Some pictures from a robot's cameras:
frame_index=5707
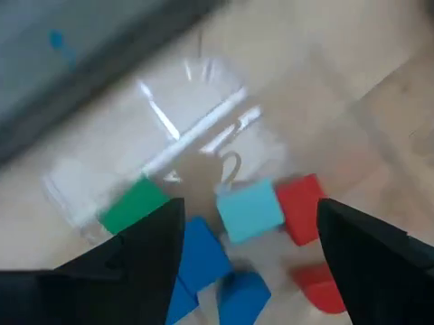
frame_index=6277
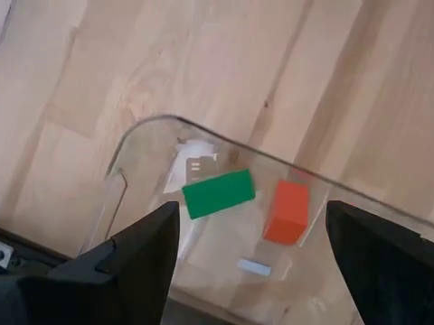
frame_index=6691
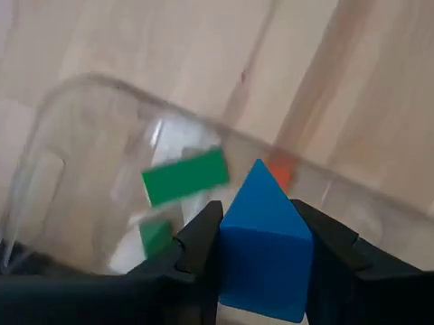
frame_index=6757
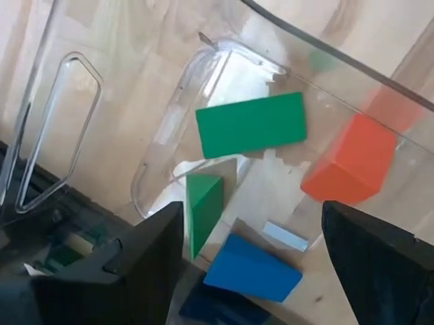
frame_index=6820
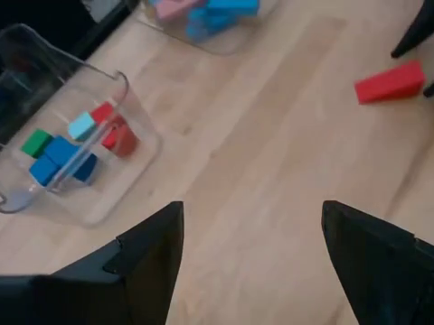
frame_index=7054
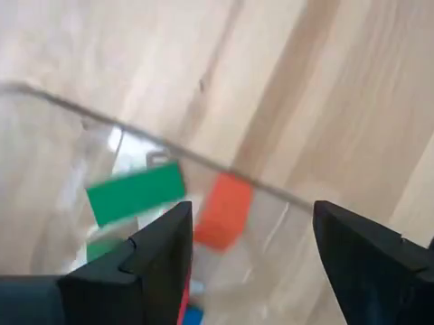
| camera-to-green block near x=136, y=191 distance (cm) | 21.1 |
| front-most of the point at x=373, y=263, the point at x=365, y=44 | point at x=373, y=263 |
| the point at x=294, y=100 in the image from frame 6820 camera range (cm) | 36.0 |
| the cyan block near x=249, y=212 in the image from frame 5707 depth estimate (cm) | 18.4 |
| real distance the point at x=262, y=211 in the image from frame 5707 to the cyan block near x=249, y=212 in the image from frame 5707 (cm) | 0.8 |
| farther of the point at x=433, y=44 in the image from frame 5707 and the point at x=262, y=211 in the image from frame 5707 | point at x=433, y=44 in the image from frame 5707 |
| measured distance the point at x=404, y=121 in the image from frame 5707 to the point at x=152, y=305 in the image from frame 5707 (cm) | 22.2 |
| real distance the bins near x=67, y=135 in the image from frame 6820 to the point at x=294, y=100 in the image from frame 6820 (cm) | 32.0 |
